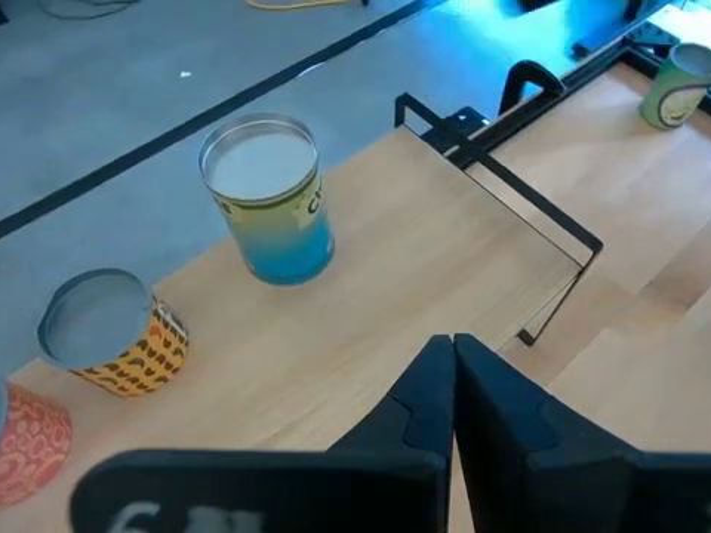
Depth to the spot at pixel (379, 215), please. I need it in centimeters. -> 37.4 centimeters or so.
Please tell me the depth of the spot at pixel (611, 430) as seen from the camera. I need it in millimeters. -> About 416 millimeters from the camera.
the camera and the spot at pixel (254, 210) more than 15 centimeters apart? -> Yes.
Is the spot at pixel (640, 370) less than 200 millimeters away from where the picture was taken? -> No.
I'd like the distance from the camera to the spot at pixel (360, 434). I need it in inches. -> I'd estimate 2.5 inches.
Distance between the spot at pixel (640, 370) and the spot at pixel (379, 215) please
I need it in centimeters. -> Around 30.3 centimeters.
